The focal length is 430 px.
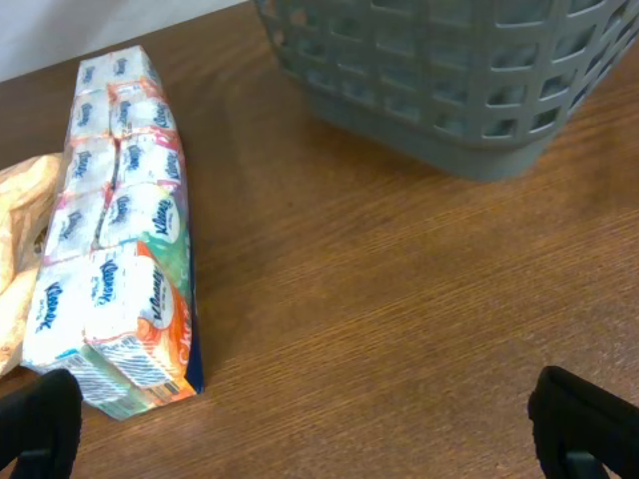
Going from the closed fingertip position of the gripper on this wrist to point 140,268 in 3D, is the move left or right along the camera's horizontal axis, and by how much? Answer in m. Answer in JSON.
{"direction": "left", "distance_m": 0.081}

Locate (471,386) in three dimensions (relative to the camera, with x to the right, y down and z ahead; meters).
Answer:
(0.073, 0.071, 0.206)

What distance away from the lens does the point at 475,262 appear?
249 millimetres

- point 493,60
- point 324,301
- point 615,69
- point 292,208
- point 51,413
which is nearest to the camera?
point 51,413

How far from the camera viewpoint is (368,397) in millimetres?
212

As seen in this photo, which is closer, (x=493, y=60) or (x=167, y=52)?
(x=493, y=60)

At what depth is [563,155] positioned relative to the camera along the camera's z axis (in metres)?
0.288

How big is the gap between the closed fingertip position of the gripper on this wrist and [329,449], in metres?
0.123

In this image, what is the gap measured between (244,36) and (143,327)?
408 mm

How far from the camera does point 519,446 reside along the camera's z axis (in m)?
0.086

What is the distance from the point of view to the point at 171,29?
0.534 meters

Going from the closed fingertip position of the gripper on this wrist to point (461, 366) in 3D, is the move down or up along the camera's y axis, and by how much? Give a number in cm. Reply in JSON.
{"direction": "down", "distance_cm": 2.9}

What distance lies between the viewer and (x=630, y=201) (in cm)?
25.6

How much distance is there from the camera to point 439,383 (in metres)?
0.210

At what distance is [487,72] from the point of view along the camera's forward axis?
213mm

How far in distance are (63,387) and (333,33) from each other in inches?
9.53

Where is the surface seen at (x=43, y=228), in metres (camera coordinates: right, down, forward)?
(-0.196, -0.008, 0.305)

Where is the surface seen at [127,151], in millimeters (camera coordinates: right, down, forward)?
(-120, -55, 270)

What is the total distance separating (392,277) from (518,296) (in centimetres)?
6.9

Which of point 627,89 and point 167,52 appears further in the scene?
point 167,52

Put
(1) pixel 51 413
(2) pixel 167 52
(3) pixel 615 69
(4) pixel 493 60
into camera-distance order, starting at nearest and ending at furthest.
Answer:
(1) pixel 51 413
(4) pixel 493 60
(3) pixel 615 69
(2) pixel 167 52

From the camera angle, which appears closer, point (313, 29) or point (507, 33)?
point (507, 33)

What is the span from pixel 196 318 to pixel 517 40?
0.221 meters

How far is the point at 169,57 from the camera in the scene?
19.13 inches

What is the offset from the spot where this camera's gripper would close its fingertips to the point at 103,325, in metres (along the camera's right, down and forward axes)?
(-0.088, 0.001, 0.080)

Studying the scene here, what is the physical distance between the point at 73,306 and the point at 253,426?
0.329 feet

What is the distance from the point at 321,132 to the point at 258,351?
0.622 ft
